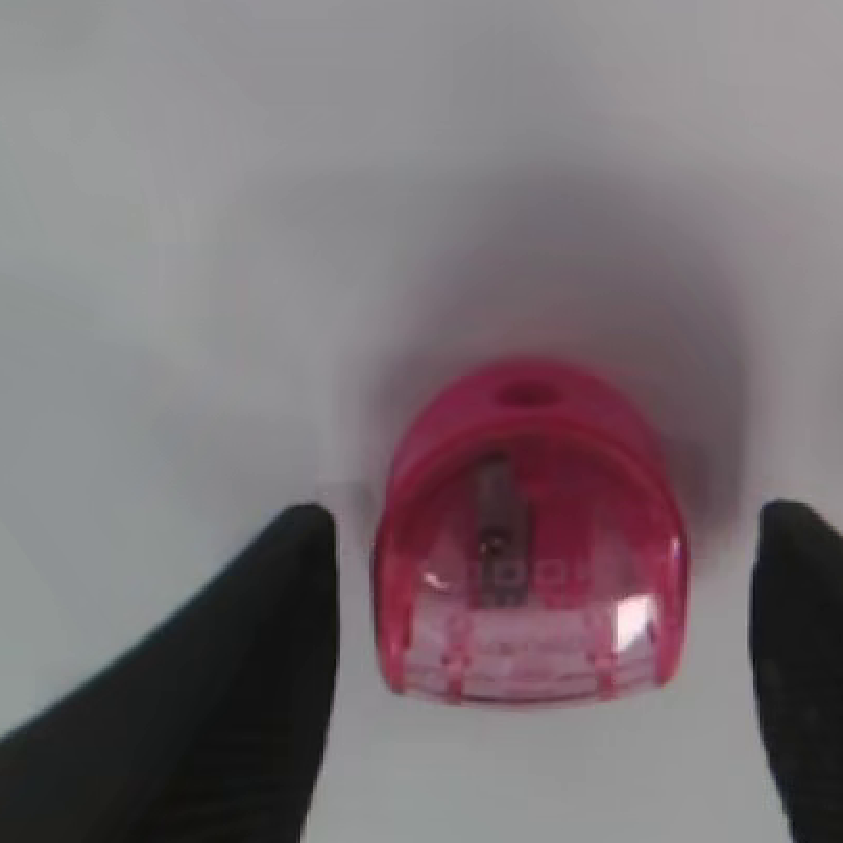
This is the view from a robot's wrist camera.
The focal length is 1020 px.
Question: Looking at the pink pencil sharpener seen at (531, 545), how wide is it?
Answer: approx. 3.4 cm

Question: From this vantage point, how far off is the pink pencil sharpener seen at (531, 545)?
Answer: approx. 11.5 cm

